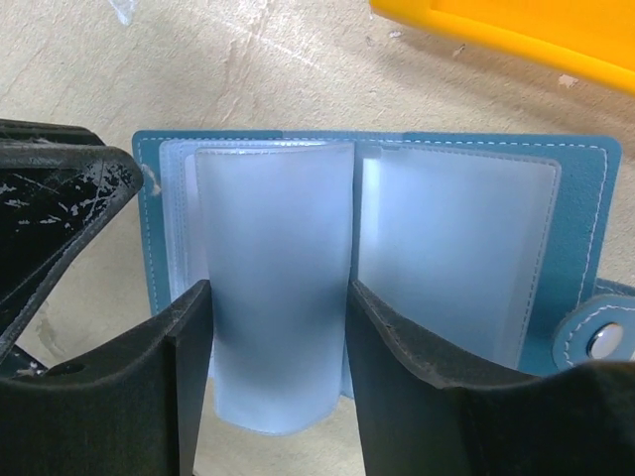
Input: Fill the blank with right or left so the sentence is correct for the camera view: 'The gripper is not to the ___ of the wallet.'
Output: right
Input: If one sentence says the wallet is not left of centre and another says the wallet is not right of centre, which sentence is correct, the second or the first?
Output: the first
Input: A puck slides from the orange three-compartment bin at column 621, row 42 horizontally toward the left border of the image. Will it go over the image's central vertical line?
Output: yes
